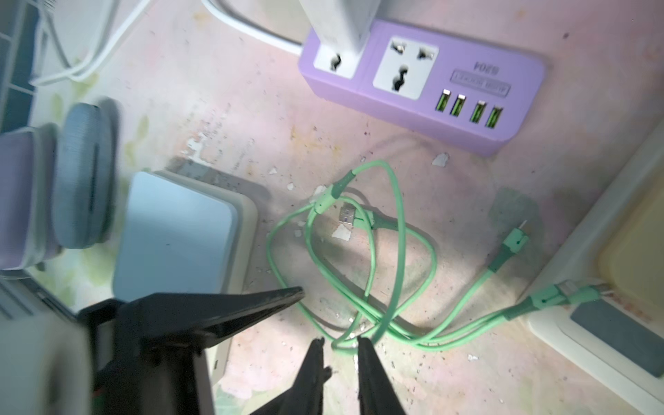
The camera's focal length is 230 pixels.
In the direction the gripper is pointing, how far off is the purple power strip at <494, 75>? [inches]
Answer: Around 4.1 in
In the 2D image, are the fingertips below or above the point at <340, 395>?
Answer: Above
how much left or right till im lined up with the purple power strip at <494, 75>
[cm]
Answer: 9.8 cm right
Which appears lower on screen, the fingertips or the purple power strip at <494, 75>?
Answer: The fingertips
